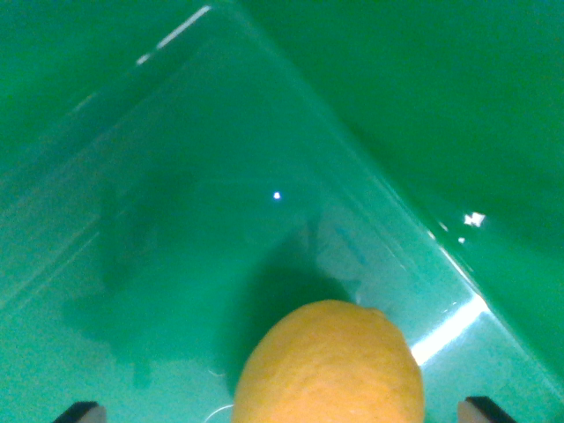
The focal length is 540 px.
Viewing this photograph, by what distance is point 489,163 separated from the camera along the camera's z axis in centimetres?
14.4

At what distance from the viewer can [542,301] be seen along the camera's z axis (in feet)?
0.58

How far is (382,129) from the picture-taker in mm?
174

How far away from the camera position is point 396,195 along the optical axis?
193 mm

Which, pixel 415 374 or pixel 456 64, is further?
pixel 415 374

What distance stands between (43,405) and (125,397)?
0.03 m

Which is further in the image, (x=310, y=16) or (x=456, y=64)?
(x=310, y=16)

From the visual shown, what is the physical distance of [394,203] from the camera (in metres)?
0.19

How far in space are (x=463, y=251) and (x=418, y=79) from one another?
7.7 centimetres

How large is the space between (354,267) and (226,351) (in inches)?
2.09

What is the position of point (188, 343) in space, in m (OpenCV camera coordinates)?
(-0.033, 0.042, 0.182)

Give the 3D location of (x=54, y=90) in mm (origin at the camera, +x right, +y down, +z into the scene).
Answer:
(-68, -38, 160)

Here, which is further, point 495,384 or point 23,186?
point 495,384

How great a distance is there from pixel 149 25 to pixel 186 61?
0.051 feet

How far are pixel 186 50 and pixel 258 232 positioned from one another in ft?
0.21

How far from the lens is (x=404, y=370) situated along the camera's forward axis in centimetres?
14.8

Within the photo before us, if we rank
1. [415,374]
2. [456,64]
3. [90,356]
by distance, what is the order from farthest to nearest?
1. [90,356]
2. [415,374]
3. [456,64]

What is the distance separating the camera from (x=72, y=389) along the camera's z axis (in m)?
0.18

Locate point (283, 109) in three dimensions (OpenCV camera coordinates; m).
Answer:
(-0.001, -0.037, 0.185)

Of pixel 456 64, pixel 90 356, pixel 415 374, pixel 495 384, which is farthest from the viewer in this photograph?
pixel 495 384

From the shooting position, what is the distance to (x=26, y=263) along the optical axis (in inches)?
6.81

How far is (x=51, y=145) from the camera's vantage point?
6.80 inches

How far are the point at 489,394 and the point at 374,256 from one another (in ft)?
0.22
